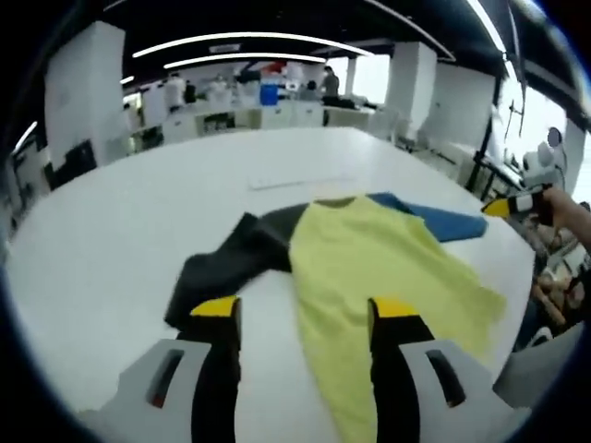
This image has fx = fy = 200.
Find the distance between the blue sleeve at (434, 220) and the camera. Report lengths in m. Its depth is about 0.379 metres.
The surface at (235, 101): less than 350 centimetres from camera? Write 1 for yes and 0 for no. 1
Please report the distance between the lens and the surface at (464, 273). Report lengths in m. I'd estimate 0.252 metres.
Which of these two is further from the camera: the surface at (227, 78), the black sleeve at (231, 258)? The surface at (227, 78) is the farther one.
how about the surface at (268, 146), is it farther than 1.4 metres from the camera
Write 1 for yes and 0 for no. 0
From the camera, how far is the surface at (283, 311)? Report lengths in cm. It's 21.3 centimetres away.
